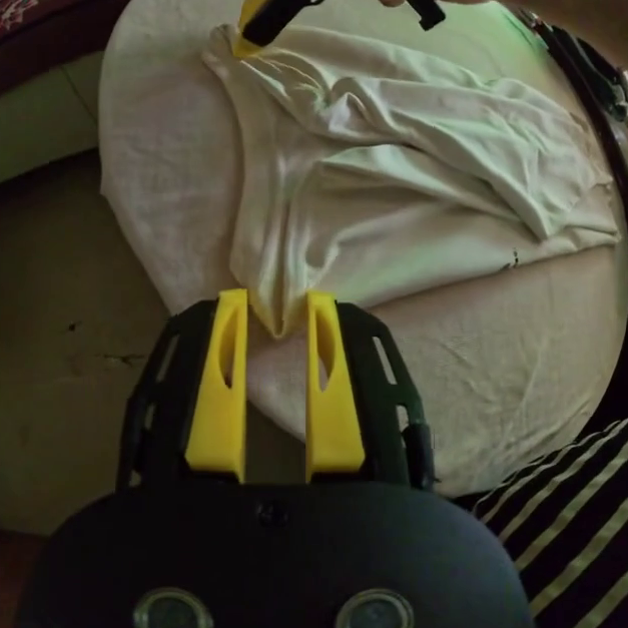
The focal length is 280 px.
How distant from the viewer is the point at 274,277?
165mm

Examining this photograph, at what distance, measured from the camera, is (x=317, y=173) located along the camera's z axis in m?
0.169

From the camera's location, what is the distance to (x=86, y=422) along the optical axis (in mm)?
732

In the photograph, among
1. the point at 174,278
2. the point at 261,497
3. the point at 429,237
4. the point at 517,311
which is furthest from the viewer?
the point at 517,311

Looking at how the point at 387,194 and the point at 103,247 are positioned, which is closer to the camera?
the point at 387,194

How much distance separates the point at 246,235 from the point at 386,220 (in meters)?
0.094

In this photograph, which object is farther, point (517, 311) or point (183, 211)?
point (517, 311)

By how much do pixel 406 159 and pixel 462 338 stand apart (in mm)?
147

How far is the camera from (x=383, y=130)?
183 millimetres

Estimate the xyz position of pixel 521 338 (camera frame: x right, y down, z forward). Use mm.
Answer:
(210, 27, 243)

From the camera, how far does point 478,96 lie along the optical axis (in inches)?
8.69

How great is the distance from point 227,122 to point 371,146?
104 millimetres

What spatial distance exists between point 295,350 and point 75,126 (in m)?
0.827

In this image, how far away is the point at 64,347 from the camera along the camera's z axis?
0.709 m

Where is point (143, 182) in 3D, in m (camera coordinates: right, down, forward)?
(-0.111, -0.086, 0.150)

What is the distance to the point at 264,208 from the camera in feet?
0.555

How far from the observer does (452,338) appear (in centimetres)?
21.6

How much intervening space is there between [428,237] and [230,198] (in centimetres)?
14.4

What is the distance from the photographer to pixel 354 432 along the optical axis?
2.78 inches

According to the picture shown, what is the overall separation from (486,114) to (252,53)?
0.239 m

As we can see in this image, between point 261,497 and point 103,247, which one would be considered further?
point 103,247

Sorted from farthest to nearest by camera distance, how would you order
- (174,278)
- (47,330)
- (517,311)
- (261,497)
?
(47,330) > (517,311) > (174,278) > (261,497)

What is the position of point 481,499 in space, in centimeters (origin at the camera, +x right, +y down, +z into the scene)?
(18.4, 19.7, 23.7)
